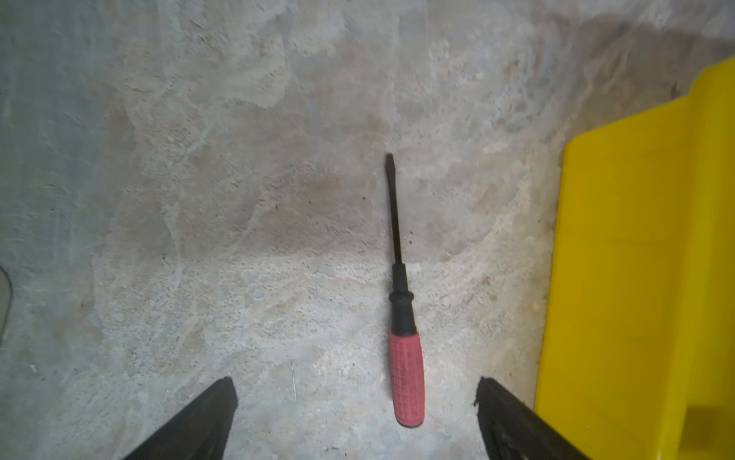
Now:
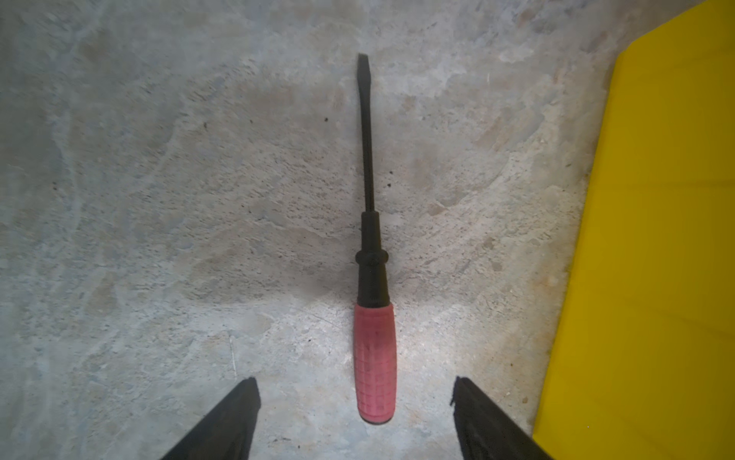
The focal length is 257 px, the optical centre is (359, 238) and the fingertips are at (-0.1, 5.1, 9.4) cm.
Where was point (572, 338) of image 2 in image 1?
[554, 350]
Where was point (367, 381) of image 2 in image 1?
[403, 393]
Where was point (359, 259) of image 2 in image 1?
[392, 298]
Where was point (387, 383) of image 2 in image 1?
[419, 394]
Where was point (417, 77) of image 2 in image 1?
[427, 166]
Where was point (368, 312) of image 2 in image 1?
[400, 338]
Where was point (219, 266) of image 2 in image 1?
[284, 310]
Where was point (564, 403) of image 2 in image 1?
[553, 403]
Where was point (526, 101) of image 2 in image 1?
[505, 178]
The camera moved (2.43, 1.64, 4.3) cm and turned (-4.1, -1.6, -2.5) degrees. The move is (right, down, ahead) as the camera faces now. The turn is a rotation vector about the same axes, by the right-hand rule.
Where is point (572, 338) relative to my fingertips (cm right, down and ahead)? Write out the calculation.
Same point in image 1: (554, 350)
Lens distortion: small
Corrected for the turn = (554, 350) rotated by (4.1, 1.6, 2.5) degrees = (555, 339)
Shift in x = 555 - 572 = -17 px
Pixels from centre = 555 - 359 = 196 px
Depth = (focal length * move right - pixels from centre * move ahead) / shift = (257 * 2.43 - 196 * 4.3) / (-17) = (624.51 - 842.8) / (-17) = -218.29 / (-17) = 12.8 cm
Right of the camera: about 10.7 cm
Down from the camera: about 4.6 cm
From the fingertips = (right, down, depth) - fingertips = (10.7, 4.6, 12.8) - (-0.1, 5.1, 9.4) = (10.8, -0.5, 3.4) cm
Between the fingers? no
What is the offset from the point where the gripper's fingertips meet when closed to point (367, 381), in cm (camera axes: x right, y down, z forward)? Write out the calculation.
Same point in image 1: (403, 393)
Lens distortion: small
Corrected for the turn = (403, 393) rotated by (4.1, 1.6, 2.5) degrees = (402, 371)
Shift in x = 402 - 367 = 35 px
Pixels from centre = 402 - 359 = 43 px
Depth = (focal length * move right - pixels from centre * move ahead) / shift = (257 * 2.43 - 43 * 4.3) / 35 = (624.51 - 184.9) / 35 = 439.61 / 35 = 12.6 cm
Right of the camera: about 0.4 cm
Down from the camera: about 6.5 cm
From the fingertips = (right, down, depth) - fingertips = (0.4, 6.5, 12.6) - (-0.1, 5.1, 9.4) = (0.5, 1.4, 3.2) cm
Between the fingers? no
